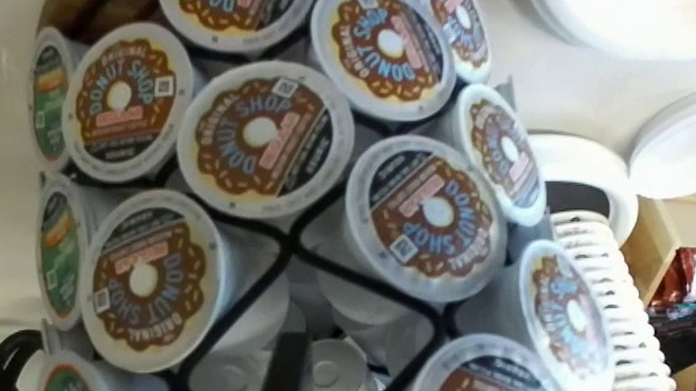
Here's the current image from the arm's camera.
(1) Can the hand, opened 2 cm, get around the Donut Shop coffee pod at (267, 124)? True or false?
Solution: false
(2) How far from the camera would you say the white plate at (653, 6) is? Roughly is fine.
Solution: 34 cm
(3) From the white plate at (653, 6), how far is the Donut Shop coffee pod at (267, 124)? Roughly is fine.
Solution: 24 cm
